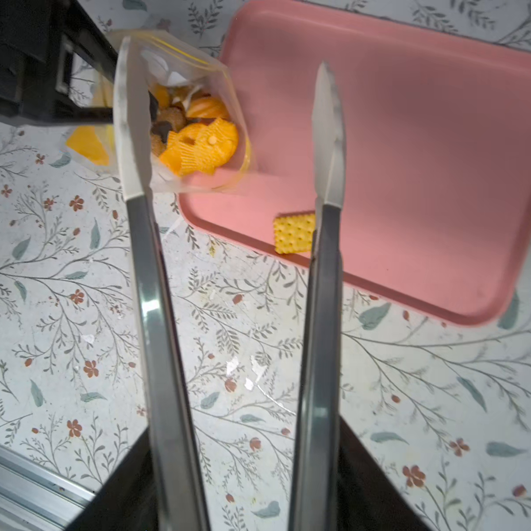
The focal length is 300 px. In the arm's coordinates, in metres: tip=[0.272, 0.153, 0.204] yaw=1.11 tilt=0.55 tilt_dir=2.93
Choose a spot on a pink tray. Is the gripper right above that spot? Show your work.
Pink tray: pixel (460, 111)
Spot straight below the gripper: (284, 332)
Offset right in the image: about 0.156 m
Offset up in the image: about 0.186 m
Image right, in the arm's axes = (cos(yaw), sin(yaw)) = (cos(1.11), sin(1.11)) = (0.445, 0.896)
Image up, in the arm's axes = (-sin(yaw), cos(yaw)) = (-0.896, 0.445)
Move = offset right * image right + offset up * image up = 0.156 * (0.445, 0.896) + 0.186 * (-0.896, 0.445) = (-0.097, 0.223) m
New position = tip + move = (0.272, 0.153) + (-0.097, 0.223) = (0.175, 0.376) m
Length of the move = sqrt((-0.097)^2 + 0.223^2) = 0.243 m
Lined up (within 0.02 m)? 0.243 >= 0.02, so no
